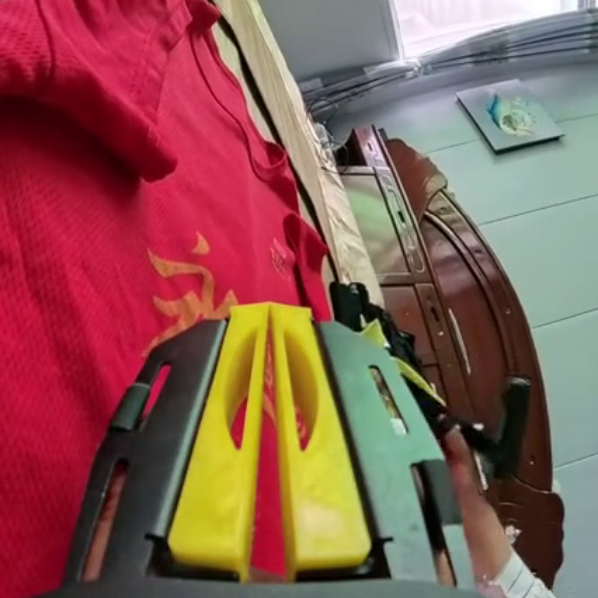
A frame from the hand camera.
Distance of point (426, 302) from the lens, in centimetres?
179.6 cm
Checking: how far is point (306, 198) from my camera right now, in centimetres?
91.9 cm
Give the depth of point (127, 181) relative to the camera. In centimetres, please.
20.3 cm
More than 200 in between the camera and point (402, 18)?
no
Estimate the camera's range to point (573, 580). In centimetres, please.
124.9 cm
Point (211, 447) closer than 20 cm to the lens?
yes
